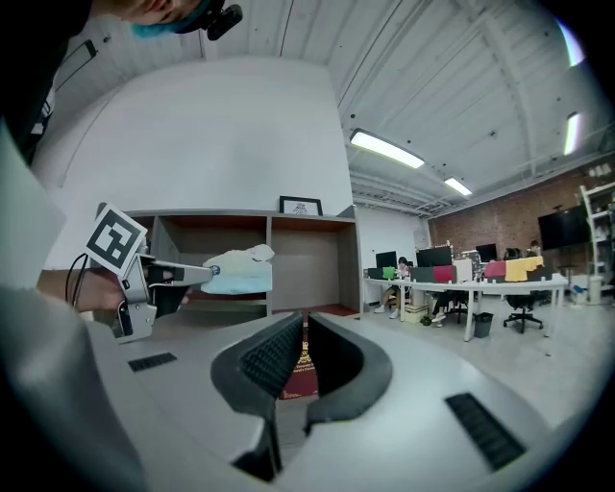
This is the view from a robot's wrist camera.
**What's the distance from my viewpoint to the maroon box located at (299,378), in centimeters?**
33.9 cm.

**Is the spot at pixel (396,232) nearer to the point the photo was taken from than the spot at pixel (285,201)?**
No.

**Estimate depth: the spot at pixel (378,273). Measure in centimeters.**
296.2 cm.

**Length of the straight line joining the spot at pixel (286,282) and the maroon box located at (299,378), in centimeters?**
30.4 cm.

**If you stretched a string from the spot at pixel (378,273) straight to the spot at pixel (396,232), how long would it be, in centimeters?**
173.7 cm.

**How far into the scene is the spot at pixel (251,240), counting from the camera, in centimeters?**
45.5 cm.

